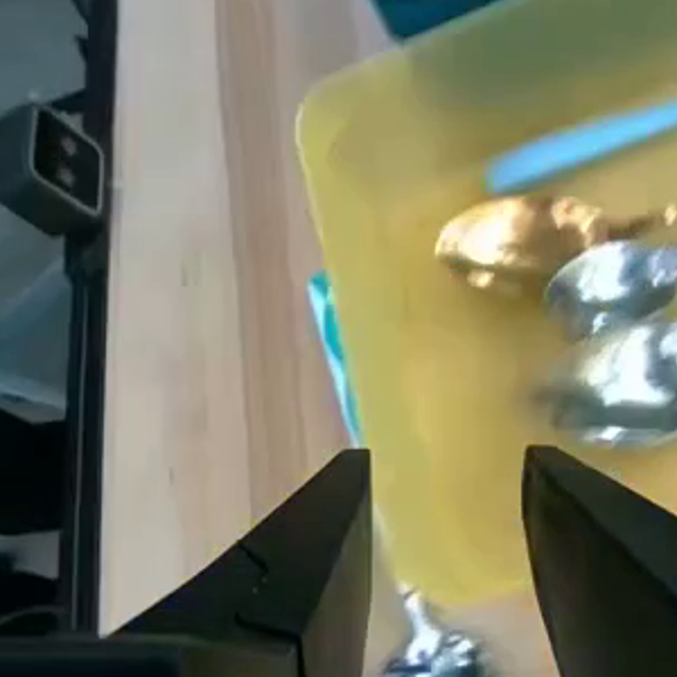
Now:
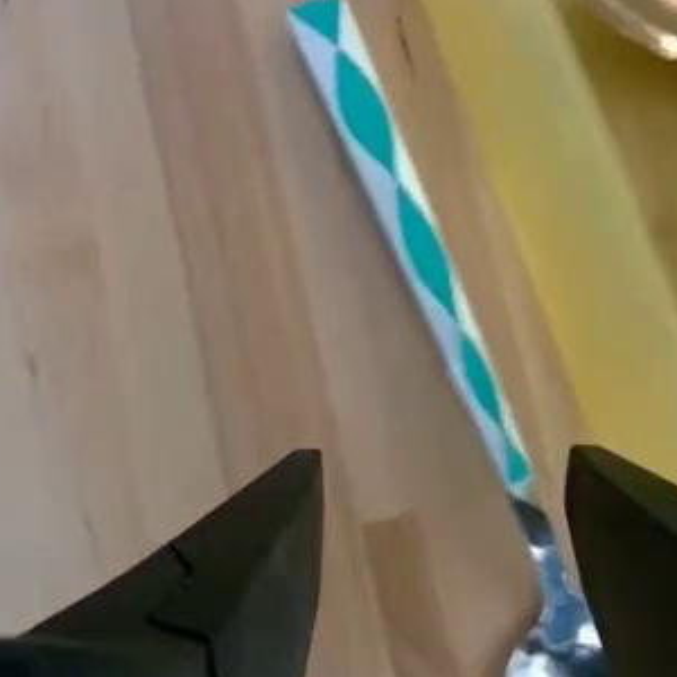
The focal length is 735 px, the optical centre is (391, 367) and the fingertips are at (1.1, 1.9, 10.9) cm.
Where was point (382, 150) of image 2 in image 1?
[341, 357]
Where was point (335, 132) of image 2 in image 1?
[322, 347]
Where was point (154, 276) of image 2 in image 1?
[232, 430]
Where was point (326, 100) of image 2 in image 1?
[319, 331]
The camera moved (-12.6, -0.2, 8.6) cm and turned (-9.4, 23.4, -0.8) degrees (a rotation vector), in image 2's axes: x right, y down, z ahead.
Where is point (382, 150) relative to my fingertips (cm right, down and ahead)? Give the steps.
Match in image 1: (341, 357)
Lens distortion: small
Without the rotation = (341, 357) rotated by (9.4, -23.4, 0.8) degrees = (8, 221)
Disparity in x = 8 − 382 = -374 px
Pixels from centre = 8 − 391 = -383 px
Depth = (focal length × move right − pixels from centre × move ahead) ÷ disparity = (735 × (-12.6) − (-383) × 8.6) ÷ (-374) = (-9261 − (-3293.8)) ÷ (-374) = -5967.2 ÷ (-374) = 16.0 cm
Right of the camera = (x − centre x) × depth ÷ focal length = (382 − 391) × 16.0 ÷ 735 = -0.2 cm
Down from the camera = (y − centre y) × depth ÷ focal length = (150 − 367) × 16.0 ÷ 735 = -4.7 cm
Offset = (right, down, depth) − fingertips = (-0.2, -4.7, 16.0) − (1.1, 1.9, 10.9) = (-1.3, -6.6, 5.1) cm
Between the fingers? no
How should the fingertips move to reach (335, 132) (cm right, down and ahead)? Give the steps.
Match in image 1: (322, 347)
Lens distortion: small
Without the rotation = (322, 347) rotated by (9.4, -23.4, 0.8) degrees = (-17, 208)
Disparity in x = -17 − 335 = -352 px
Pixels from centre = -17 − 391 = -408 px
Depth = (focal length × move right − pixels from centre × move ahead) ÷ disparity = (735 × (-12.6) − (-408) × 8.6) ÷ (-352) = (-9261 − (-3508.8)) ÷ (-352) = -5752.2 ÷ (-352) = 16.3 cm
Right of the camera = (x − centre x) × depth ÷ focal length = (335 − 391) × 16.3 ÷ 735 = -1.2 cm
Down from the camera = (y − centre y) × depth ÷ focal length = (132 − 367) × 16.3 ÷ 735 = -5.2 cm
Offset = (right, down, depth) − fingertips = (-1.2, -5.2, 16.3) − (1.1, 1.9, 10.9) = (-2.3, -7.1, 5.4) cm
Between the fingers? no
